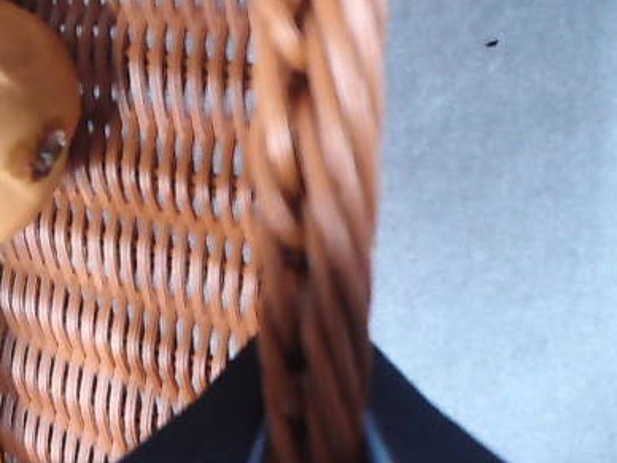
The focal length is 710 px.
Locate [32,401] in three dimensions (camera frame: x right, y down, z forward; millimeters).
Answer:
(-80, 49, 213)

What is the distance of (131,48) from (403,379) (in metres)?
0.12

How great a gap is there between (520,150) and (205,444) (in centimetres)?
25.9

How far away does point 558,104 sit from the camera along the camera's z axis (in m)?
0.31

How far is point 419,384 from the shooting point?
34.2cm

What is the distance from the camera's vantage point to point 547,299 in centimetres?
32.4

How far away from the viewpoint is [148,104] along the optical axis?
0.596ft

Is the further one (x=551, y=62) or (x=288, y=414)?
(x=551, y=62)

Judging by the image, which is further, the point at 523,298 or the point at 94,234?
the point at 523,298

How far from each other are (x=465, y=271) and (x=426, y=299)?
0.02 m

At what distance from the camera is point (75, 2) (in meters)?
0.19

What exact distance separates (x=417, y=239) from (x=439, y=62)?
0.08 m

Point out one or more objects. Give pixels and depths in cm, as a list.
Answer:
- basket (314, 134): 8.5 cm

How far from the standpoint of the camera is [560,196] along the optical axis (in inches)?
12.39

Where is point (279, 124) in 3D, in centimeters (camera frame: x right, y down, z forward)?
(-0.4, -1.3, 8.6)

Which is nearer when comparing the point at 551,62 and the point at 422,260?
the point at 551,62

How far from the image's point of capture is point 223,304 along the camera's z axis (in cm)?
18.1

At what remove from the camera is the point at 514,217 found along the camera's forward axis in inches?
12.60
